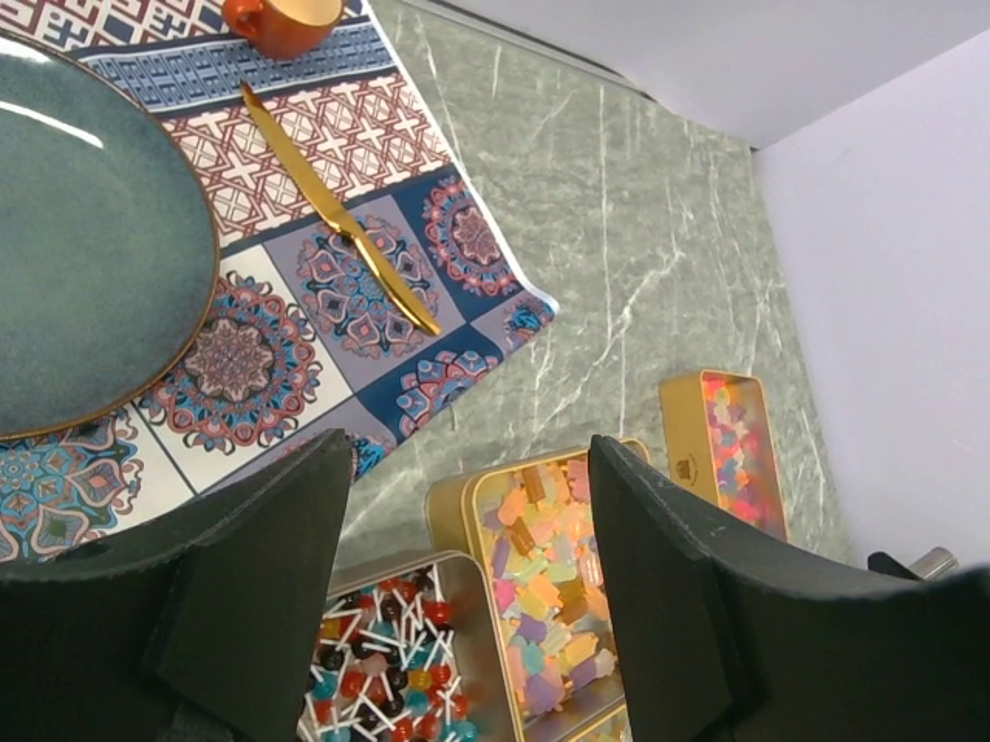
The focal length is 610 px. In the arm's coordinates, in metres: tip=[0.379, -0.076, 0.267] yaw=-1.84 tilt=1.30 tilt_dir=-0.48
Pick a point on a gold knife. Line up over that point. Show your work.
Gold knife: at (317, 194)
Going straight down, the gripper lands at: (217, 524)
Gap right in the image ≈ 0.028 m
Gap up in the image ≈ 0.228 m
Image right, in the arm's axes = (cos(yaw), sin(yaw)) = (cos(-1.84), sin(-1.84)) = (-0.266, -0.964)
Image up, in the arm's axes = (-sin(yaw), cos(yaw)) = (0.964, -0.266)
Move = gap right × image right + gap up × image up = 0.028 × (-0.266, -0.964) + 0.228 × (0.964, -0.266) = (0.212, -0.088) m
New position = tip + move = (0.379, -0.076) + (0.212, -0.088) = (0.591, -0.164) m
Distance to move = √(0.212² + (-0.088)²) = 0.230 m
Lined up already (within 0.02 m)? 0.230 ≥ 0.02, so no
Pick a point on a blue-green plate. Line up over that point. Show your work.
Blue-green plate: at (109, 235)
Going straight down, the gripper lands at: (217, 524)
Gap right in the image ≈ -0.084 m
Gap up in the image ≈ 0.148 m
Image right, in the arm's axes = (cos(yaw), sin(yaw)) = (cos(-1.84), sin(-1.84)) = (-0.266, -0.964)
Image up, in the arm's axes = (-sin(yaw), cos(yaw)) = (0.964, -0.266)
Move = gap right × image right + gap up × image up = -0.084 × (-0.266, -0.964) + 0.148 × (0.964, -0.266) = (0.165, 0.042) m
New position = tip + move = (0.379, -0.076) + (0.165, 0.042) = (0.544, -0.034) m
Distance to move = √(0.165² + 0.042²) = 0.170 m
Lined up already (within 0.02 m)? 0.170 ≥ 0.02, so no
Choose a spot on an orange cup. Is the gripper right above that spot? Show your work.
Orange cup: at (283, 30)
Going straight down, the gripper lands at: (217, 524)
Gap right in the image ≈ -0.021 m, after correcting for the viewing angle (in raw pixels, the point is right of the landing spot)
Gap up in the image ≈ 0.310 m
Image right, in the arm's axes = (cos(yaw), sin(yaw)) = (cos(-1.84), sin(-1.84)) = (-0.266, -0.964)
Image up, in the arm's axes = (-sin(yaw), cos(yaw)) = (0.964, -0.266)
Move = gap right × image right + gap up × image up = -0.021 × (-0.266, -0.964) + 0.310 × (0.964, -0.266) = (0.304, -0.062) m
New position = tip + move = (0.379, -0.076) + (0.304, -0.062) = (0.683, -0.138) m
Distance to move = √(0.304² + (-0.062)²) = 0.310 m
Lined up (within 0.02 m)? 0.310 ≥ 0.02, so no
